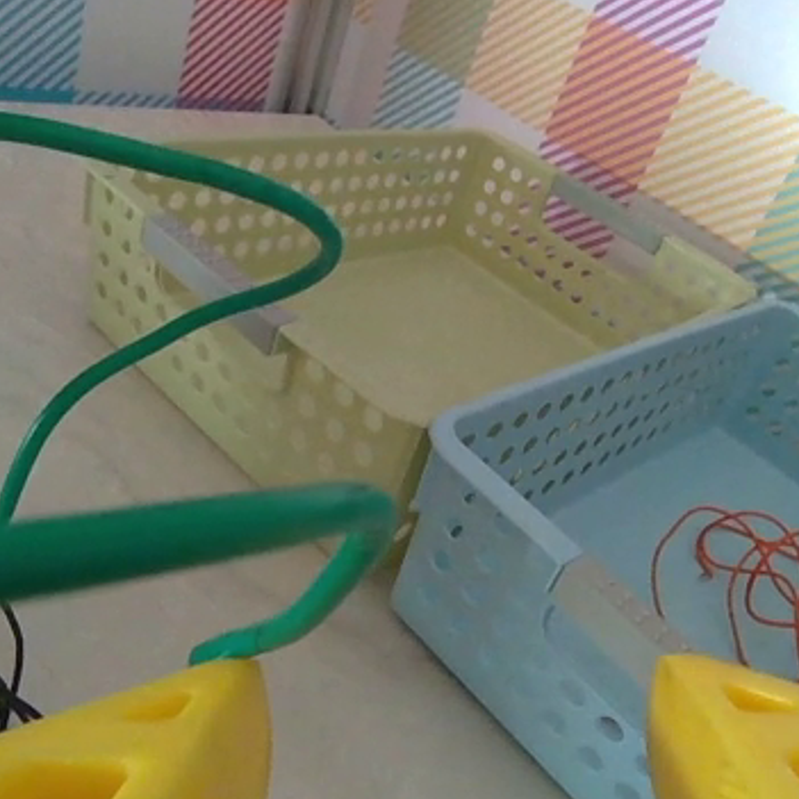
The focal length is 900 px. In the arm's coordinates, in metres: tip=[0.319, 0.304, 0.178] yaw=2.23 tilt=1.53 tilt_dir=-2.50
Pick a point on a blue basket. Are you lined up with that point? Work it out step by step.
Blue basket: pixel (490, 536)
Spot straight below the gripper: below the image
Error right in the image ~ 0.041 m
Error up in the image ~ 0.145 m
Image right, in the arm's axes = (cos(yaw), sin(yaw)) = (cos(2.23), sin(2.23)) = (-0.612, 0.790)
Image up, in the arm's axes = (-sin(yaw), cos(yaw)) = (-0.790, -0.612)
Move = error right * image right + error up * image up = 0.041 * (-0.612, 0.790) + 0.145 * (-0.790, -0.612) = (-0.140, -0.056) m
Target = tip + move = (0.319, 0.304) + (-0.140, -0.056) = (0.179, 0.248) m
Distance to move = sqrt((-0.140)**2 + (-0.056)**2) = 0.151 m
Lined up (within 0.02 m)? 0.151 >= 0.02, so no
